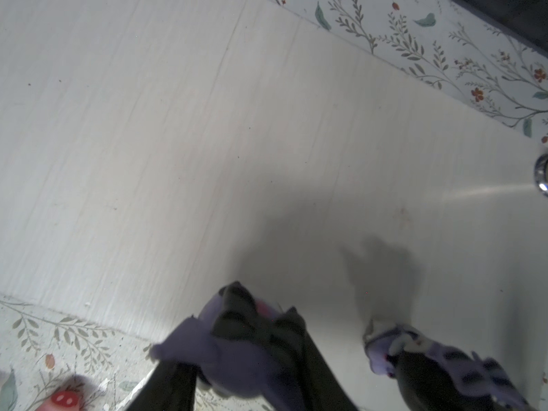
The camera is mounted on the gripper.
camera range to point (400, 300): 15.5 cm
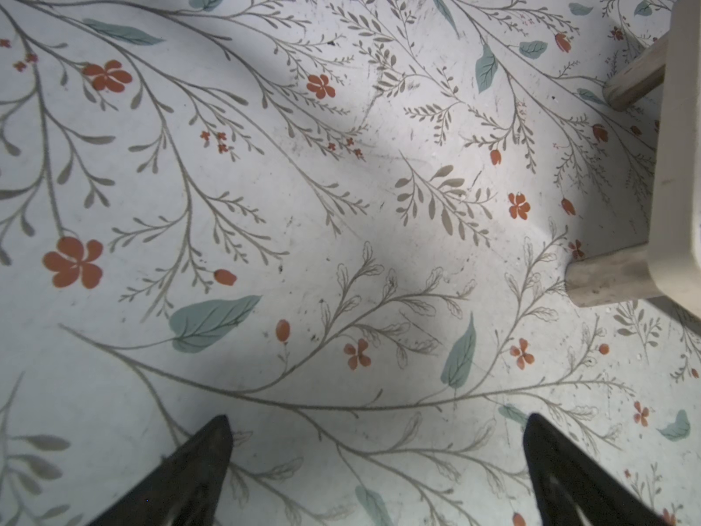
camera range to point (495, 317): 14.7 cm
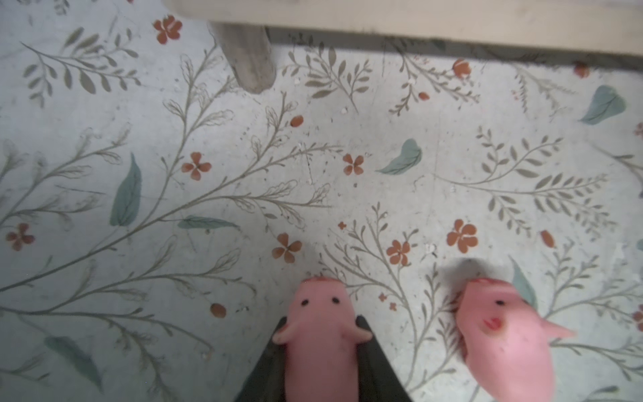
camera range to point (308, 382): 7.6 cm
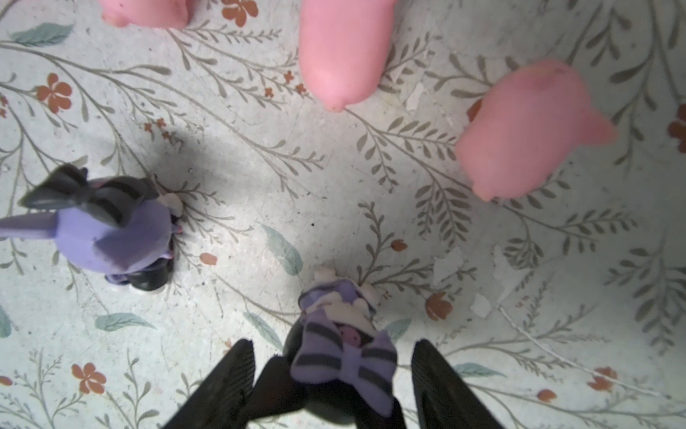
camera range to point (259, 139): 11.0 cm
